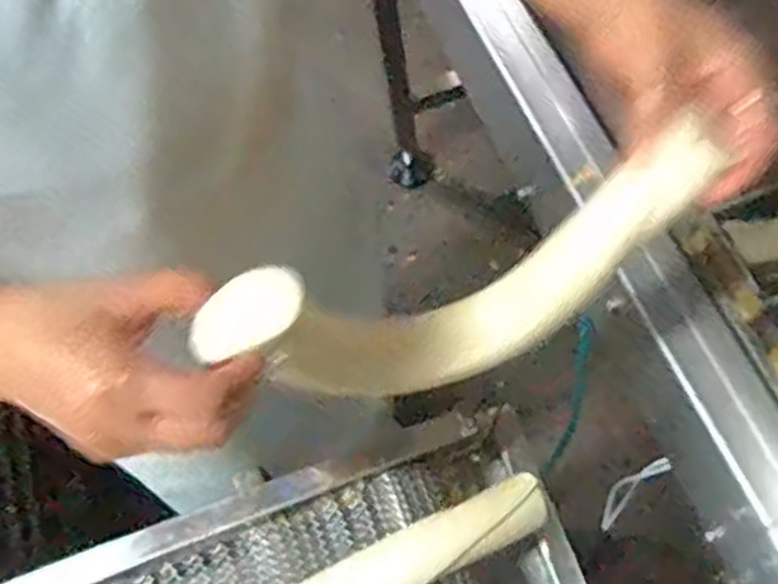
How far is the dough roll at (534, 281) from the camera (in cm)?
44.3
